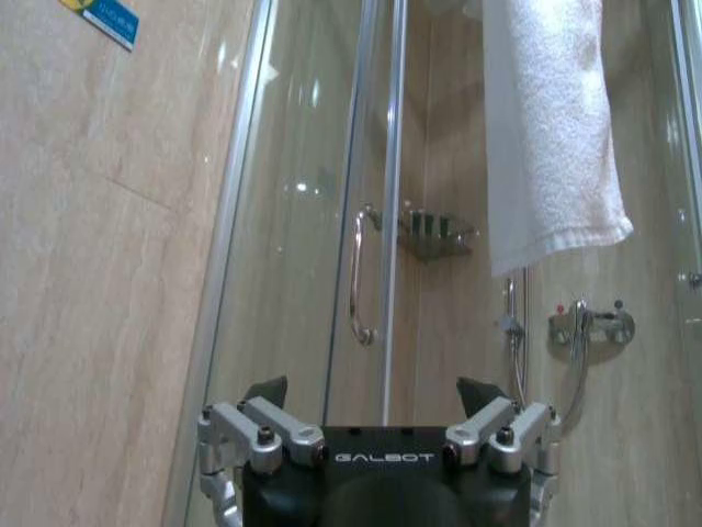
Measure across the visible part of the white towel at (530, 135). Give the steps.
Physical span: about 13.3 cm
Edges: (488, 138), (610, 132)
Span in the image = sqrt((610 - 488)^2 + (138 - 132)^2) = 122 px
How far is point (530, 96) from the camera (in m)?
0.359
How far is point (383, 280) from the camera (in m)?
0.537
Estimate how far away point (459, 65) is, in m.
1.592
